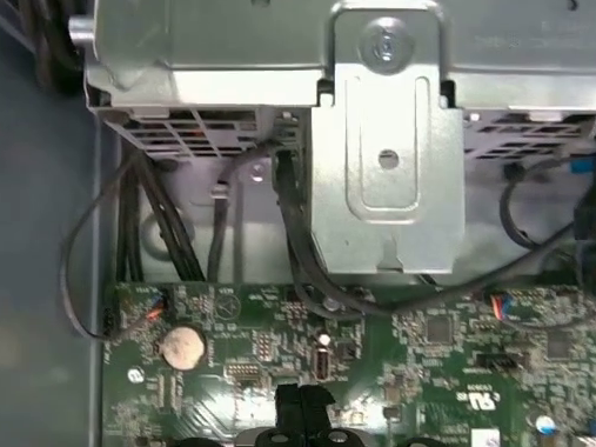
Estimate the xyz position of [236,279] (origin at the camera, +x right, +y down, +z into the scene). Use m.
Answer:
(-0.032, 0.029, 0.239)

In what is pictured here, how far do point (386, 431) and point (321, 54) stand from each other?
6.85 inches

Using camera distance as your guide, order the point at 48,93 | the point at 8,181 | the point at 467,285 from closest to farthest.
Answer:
the point at 8,181, the point at 48,93, the point at 467,285

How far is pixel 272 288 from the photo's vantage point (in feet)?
0.74

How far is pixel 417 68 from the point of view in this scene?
151 mm

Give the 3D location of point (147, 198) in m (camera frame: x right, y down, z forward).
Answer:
(-0.079, -0.013, 0.242)

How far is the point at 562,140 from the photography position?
200mm

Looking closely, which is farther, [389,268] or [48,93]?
[48,93]

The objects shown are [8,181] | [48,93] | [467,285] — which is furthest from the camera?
[467,285]

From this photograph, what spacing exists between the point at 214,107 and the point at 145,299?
11.3cm

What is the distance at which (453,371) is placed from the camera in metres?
0.23

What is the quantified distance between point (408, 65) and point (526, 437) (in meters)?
0.19

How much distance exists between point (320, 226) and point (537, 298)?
0.472 ft

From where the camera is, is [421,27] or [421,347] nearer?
[421,27]

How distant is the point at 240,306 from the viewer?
0.738ft

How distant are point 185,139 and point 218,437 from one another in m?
0.14

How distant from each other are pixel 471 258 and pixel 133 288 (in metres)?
0.17

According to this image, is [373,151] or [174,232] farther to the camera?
[174,232]

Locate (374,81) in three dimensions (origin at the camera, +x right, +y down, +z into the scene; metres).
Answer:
(0.024, -0.045, 0.150)

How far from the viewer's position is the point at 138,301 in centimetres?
22.2

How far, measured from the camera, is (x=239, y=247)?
0.791ft

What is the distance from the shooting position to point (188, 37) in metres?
0.15

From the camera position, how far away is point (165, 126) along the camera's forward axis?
174 millimetres
